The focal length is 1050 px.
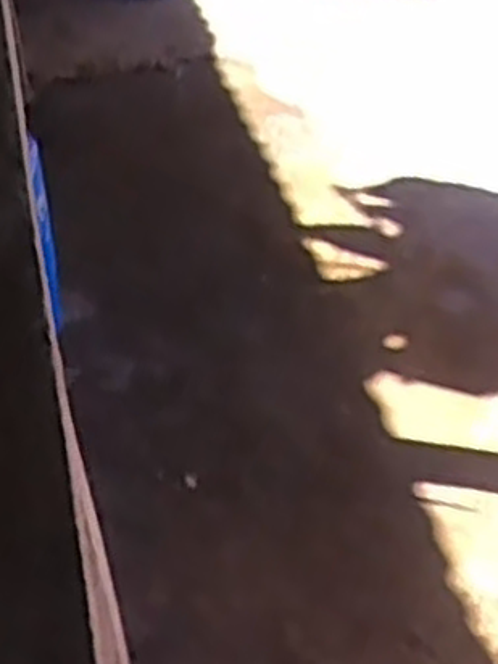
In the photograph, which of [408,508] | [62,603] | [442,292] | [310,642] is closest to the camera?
[62,603]

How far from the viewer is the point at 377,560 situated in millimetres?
1566

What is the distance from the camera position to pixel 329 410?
1.79 metres

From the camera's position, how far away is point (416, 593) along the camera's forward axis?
153.7cm

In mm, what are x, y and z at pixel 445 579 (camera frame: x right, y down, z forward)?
(279, 356, 1559)

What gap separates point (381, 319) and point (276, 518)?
0.46m

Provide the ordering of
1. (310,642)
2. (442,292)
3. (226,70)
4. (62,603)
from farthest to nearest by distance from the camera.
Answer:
(226,70)
(442,292)
(310,642)
(62,603)

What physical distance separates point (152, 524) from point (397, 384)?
1.617 feet

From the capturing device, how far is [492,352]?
1.86 m

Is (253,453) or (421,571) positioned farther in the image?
(253,453)

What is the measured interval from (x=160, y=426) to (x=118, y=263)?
34.5 centimetres

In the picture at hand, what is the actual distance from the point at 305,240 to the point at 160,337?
37.3 centimetres

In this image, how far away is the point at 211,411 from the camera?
1808 mm

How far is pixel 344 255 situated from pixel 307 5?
2.678 ft

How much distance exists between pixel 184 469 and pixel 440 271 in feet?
2.08

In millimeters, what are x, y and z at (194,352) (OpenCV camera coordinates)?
(-99, 36, 1875)

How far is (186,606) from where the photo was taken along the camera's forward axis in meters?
1.49

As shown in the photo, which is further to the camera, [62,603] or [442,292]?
[442,292]

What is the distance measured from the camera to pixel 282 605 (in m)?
1.51

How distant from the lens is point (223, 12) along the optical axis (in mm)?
2605

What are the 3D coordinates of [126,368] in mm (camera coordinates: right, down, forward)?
(-220, 65, 1865)

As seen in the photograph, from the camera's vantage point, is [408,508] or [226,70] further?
[226,70]

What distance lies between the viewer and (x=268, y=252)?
6.701ft
